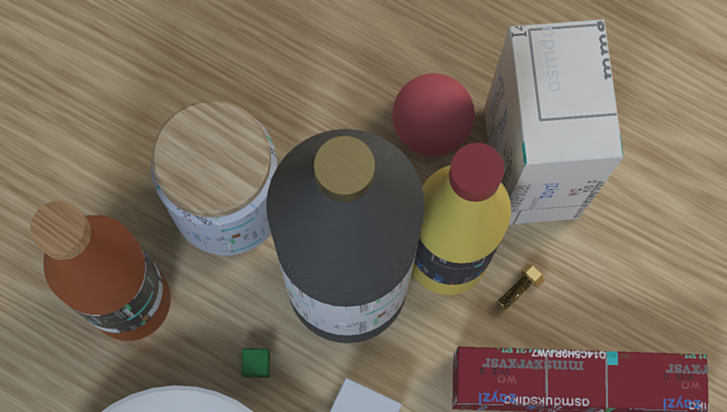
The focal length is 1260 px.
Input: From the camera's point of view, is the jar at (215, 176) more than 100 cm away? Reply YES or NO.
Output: NO
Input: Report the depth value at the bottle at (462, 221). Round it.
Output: 76 cm
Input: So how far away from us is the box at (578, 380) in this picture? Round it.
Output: 86 cm
